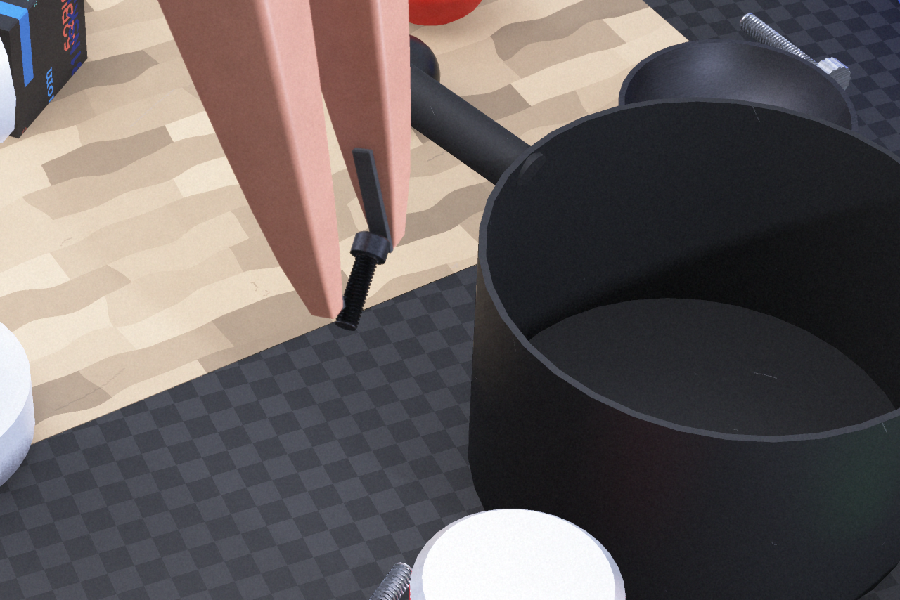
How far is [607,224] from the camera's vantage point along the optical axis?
1033 mm

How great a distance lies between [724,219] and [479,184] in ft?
0.457

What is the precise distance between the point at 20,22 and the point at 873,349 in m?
0.417

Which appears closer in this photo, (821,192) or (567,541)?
(567,541)

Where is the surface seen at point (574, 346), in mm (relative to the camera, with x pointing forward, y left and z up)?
(1046, -55, -20)

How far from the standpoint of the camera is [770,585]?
91.7 cm

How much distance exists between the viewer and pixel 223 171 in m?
1.125

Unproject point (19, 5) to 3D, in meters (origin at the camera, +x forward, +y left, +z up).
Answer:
(1.103, 0.200, 0.137)

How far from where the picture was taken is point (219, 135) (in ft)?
1.788

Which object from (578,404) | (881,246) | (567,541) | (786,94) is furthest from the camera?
(786,94)

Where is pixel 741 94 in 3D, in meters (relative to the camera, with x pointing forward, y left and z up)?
(1.173, -0.144, 0.102)

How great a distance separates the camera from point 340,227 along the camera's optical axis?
1.101 metres

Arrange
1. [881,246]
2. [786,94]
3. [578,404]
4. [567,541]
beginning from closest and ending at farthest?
[567,541], [578,404], [881,246], [786,94]

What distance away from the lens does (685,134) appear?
101.0cm

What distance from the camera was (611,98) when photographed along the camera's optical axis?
3.879ft

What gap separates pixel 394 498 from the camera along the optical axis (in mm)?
980

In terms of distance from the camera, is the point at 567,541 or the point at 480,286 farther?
the point at 480,286

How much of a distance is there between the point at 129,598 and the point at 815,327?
33.2cm

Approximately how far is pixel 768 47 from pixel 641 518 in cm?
35.2

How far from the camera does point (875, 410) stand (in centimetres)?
102.8

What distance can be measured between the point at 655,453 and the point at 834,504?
75mm

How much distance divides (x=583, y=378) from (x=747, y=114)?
13.5 centimetres
